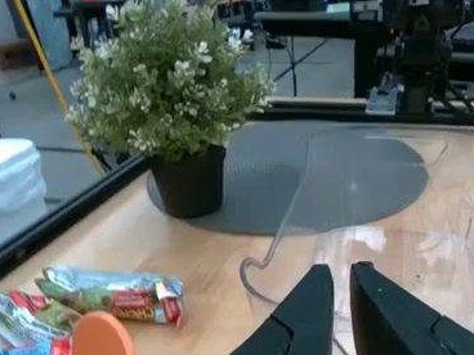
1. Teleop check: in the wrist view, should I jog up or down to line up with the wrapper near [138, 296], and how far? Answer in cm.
down by 12.0 cm
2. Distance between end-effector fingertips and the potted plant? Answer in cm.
roughly 31.1 cm
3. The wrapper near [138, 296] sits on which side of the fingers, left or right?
left
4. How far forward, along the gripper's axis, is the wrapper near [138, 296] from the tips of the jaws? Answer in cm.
roughly 17.8 cm
